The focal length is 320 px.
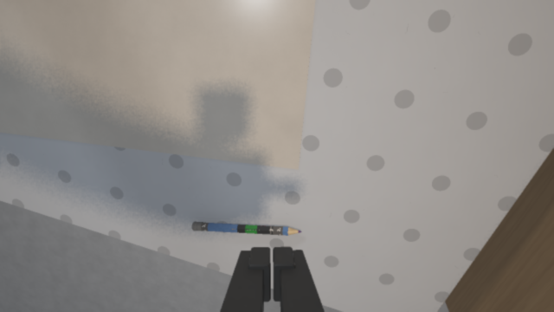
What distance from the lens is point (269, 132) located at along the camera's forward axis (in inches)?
10.54

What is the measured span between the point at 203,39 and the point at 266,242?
195mm

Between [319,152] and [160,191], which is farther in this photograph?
[160,191]

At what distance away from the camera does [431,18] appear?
0.217 m

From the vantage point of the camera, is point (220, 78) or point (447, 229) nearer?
point (220, 78)

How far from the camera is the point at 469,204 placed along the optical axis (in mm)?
266

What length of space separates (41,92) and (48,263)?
5.852 feet

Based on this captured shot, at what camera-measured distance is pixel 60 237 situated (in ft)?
5.090

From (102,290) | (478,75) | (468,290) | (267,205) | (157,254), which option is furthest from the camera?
(102,290)

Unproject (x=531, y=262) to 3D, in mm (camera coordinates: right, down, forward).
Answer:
(240, 100, 298)

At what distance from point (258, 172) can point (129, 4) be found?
168mm

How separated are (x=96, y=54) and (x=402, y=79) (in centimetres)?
24.8

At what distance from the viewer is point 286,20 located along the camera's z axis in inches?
9.10

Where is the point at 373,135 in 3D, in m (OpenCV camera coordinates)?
(0.078, -0.016, 0.256)

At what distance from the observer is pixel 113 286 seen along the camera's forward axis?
1635 mm

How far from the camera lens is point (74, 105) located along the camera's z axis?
28.6 cm

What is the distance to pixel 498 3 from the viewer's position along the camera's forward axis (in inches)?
8.19
